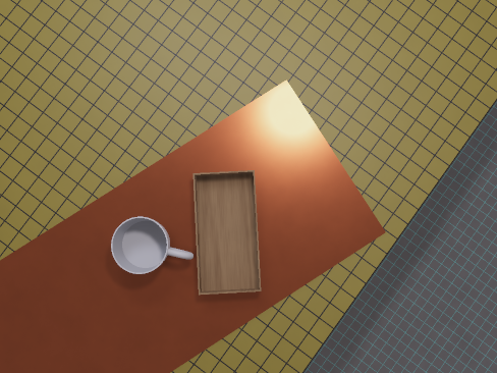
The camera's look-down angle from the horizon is 87 deg.
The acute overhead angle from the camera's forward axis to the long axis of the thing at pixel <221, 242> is 3 deg.
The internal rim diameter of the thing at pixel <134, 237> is 7.7 centimetres.
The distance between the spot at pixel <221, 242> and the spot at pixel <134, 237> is 12.9 centimetres.
